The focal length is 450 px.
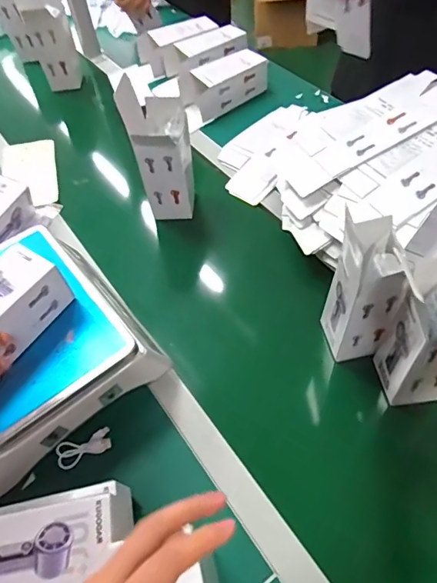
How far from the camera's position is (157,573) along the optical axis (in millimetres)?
222

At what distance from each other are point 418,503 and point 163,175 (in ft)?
2.09

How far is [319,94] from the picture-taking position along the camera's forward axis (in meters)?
1.01

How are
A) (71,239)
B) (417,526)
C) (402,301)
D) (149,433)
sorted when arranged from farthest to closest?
(71,239) > (417,526) > (149,433) > (402,301)

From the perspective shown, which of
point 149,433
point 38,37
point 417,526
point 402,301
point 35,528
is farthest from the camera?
point 38,37

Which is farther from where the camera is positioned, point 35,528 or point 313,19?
point 313,19

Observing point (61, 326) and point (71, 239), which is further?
point (71, 239)

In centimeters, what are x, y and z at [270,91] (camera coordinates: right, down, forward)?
(12.0, -46.2, 103.9)

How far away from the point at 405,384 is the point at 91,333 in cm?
38.7

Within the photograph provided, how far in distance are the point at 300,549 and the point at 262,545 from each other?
4.2 centimetres

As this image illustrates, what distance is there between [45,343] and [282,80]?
0.81m

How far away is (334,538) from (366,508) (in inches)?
2.77

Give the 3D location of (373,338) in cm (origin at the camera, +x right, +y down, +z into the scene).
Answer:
(20.5, 6.3, 59.5)

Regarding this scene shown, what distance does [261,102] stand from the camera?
104.4cm

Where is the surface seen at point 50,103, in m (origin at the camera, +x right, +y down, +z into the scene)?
(-0.427, -0.478, 1.143)

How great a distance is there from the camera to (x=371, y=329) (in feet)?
1.90

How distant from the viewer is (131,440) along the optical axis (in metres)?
0.59

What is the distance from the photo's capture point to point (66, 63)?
42.19 inches

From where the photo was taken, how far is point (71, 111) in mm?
1189

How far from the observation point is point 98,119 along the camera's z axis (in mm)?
1254

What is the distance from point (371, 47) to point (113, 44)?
0.78 m

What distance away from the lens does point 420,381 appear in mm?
547

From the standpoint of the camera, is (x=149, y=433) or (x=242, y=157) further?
(x=242, y=157)
